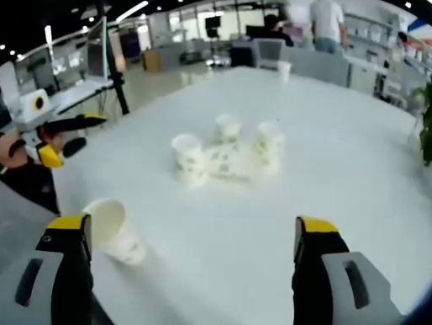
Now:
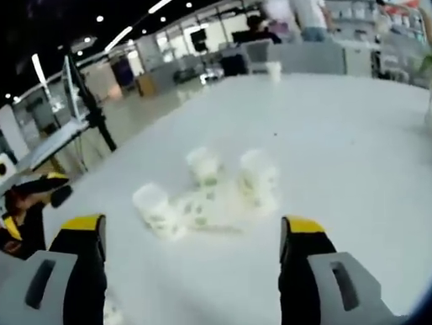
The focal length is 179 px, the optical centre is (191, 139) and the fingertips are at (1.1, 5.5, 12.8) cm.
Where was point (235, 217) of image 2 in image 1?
[250, 170]
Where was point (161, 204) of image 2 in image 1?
[196, 149]
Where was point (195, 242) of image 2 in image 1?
[215, 186]
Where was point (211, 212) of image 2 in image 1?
[234, 160]
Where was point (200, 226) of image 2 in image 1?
[222, 172]
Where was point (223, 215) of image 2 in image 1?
[243, 165]
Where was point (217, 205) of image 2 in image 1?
[240, 155]
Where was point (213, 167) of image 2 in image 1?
[236, 129]
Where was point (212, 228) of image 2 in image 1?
[230, 176]
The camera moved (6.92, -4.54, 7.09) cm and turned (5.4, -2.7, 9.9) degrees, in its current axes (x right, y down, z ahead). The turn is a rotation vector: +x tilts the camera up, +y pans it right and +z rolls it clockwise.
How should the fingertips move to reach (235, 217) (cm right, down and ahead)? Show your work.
Match in image 1: (250, 170)
Lens distortion: too large to triangulate
Depth by eye ≈ 22.7 cm
Right of the camera ≈ 6.1 cm
Down from the camera ≈ 10.9 cm
From the fingertips = (right, down, depth) - fingertips = (6.1, 10.9, 22.7) - (1.1, 5.5, 12.8) = (5.0, 5.4, 9.9) cm
Would closing now pinch that exact spot? no
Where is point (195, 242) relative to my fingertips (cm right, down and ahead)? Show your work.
Match in image 1: (215, 186)
Lens distortion: too large to triangulate
Depth by eye ≈ 23.4 cm
Right of the camera ≈ 0.5 cm
Down from the camera ≈ 15.2 cm
From the fingertips = (right, down, depth) - fingertips = (0.5, 15.2, 23.4) - (1.1, 5.5, 12.8) = (-0.6, 9.7, 10.6) cm
Would closing now pinch that exact spot? no
